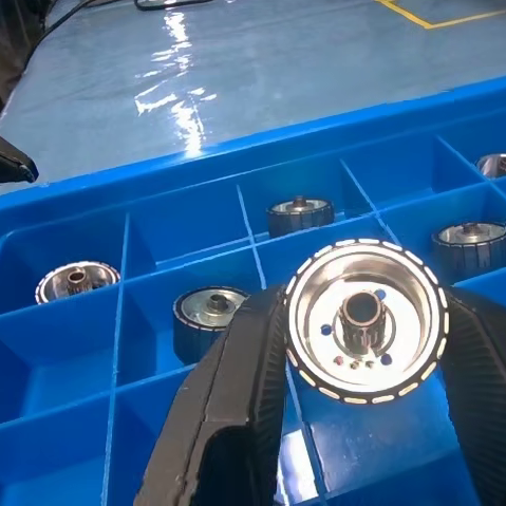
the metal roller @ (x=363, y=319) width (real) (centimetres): 3.3
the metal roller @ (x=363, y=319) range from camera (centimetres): 8.7
